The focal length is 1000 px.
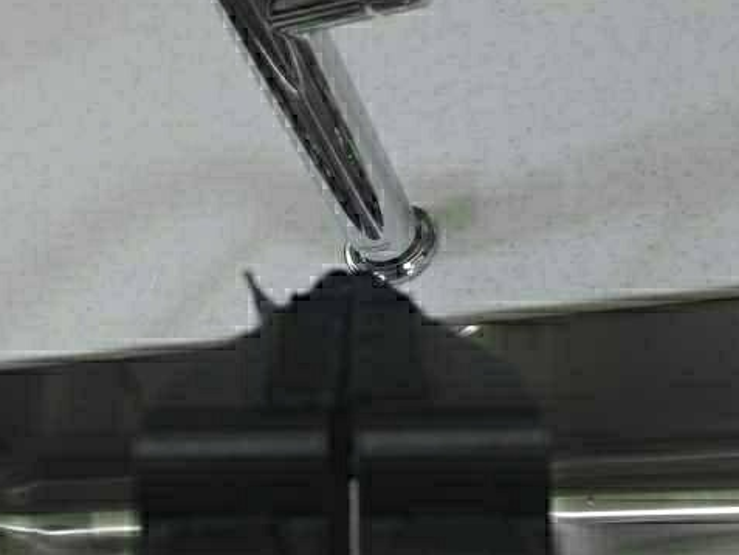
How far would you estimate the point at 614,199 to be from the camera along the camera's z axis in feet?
1.717

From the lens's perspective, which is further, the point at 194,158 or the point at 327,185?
the point at 194,158

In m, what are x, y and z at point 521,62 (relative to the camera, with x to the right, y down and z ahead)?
(0.093, -0.131, 0.602)

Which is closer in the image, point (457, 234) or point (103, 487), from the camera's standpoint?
point (457, 234)

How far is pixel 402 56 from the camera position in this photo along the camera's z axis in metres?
0.641

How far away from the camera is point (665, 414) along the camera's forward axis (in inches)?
22.66

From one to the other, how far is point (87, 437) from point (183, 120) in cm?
22.6

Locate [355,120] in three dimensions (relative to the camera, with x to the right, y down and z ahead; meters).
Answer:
(-0.006, -0.073, 0.462)

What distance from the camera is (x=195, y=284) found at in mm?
591

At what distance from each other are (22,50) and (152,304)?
327 mm

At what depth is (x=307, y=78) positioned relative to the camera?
428 millimetres

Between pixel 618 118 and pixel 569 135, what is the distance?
2.9cm

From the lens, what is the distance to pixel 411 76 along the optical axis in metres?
0.628

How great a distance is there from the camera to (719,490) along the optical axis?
1.929 ft

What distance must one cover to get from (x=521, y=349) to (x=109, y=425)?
0.288 m

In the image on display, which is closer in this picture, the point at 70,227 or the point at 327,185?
the point at 327,185

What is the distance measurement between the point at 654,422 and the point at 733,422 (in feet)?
0.146

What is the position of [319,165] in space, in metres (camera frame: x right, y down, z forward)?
(-0.024, -0.054, 0.473)

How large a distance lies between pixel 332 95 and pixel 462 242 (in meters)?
0.136

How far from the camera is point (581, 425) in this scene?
593 millimetres

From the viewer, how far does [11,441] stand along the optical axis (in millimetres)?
697
